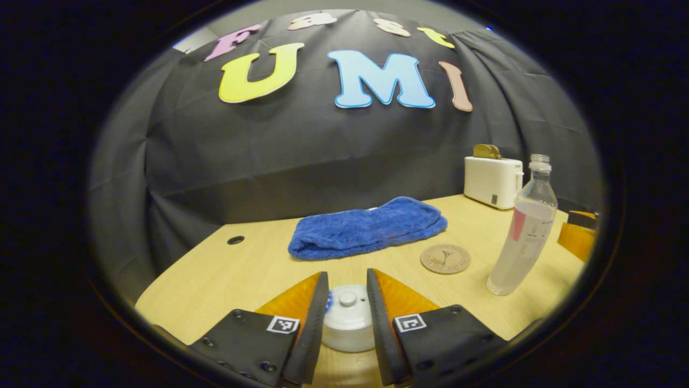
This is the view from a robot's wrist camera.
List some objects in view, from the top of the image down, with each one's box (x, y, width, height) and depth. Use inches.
blue letter M: [327, 50, 108, 58], 18.4 in
blue towel: [288, 197, 159, 63], 15.4 in
round wooden coaster: [420, 244, 50, 30], 10.1 in

